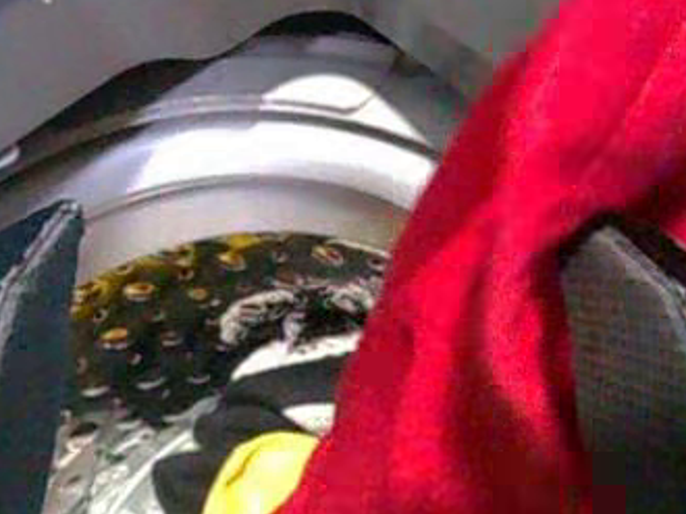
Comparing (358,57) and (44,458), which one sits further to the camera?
(358,57)

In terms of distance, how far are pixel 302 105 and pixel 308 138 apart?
0.01 meters

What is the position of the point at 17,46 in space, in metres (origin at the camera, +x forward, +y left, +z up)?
(0.282, 0.114, 0.074)

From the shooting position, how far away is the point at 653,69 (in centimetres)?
9.3

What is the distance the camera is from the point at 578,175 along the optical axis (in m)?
0.10

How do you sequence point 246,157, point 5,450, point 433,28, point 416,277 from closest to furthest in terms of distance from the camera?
point 5,450 → point 416,277 → point 433,28 → point 246,157

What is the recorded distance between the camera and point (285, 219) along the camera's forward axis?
1.318 ft

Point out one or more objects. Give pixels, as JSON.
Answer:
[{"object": "open drum", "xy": [186, 323]}]

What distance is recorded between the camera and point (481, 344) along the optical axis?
0.11 m

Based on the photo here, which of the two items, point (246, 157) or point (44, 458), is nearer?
point (44, 458)

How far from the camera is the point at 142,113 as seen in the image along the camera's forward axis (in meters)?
0.36

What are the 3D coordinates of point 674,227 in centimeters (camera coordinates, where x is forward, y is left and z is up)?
(10.0, -3.7, 0.3)

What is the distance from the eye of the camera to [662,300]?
85 millimetres

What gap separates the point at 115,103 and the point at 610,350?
0.30 m

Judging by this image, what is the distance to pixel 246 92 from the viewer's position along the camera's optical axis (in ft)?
1.21

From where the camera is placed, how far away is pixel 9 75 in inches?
11.33
